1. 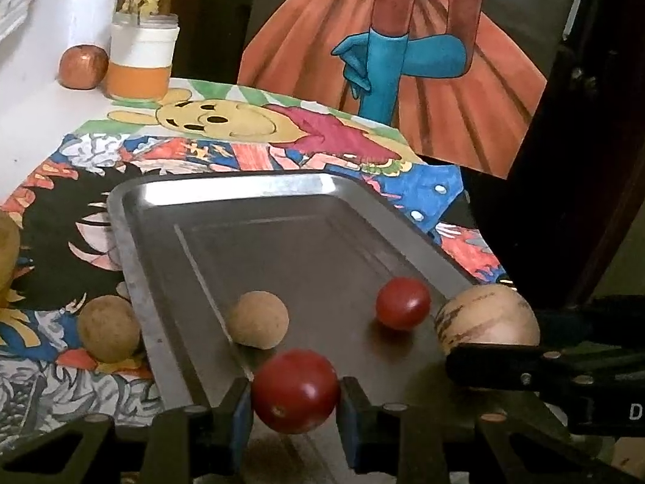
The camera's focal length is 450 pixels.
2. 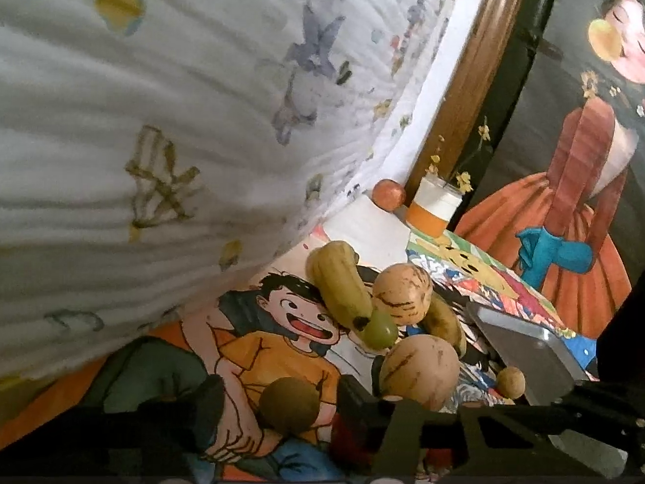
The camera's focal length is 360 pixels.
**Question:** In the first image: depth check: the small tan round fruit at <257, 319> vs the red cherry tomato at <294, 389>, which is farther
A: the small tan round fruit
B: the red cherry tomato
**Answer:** A

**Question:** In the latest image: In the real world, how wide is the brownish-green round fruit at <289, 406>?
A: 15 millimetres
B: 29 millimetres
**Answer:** B

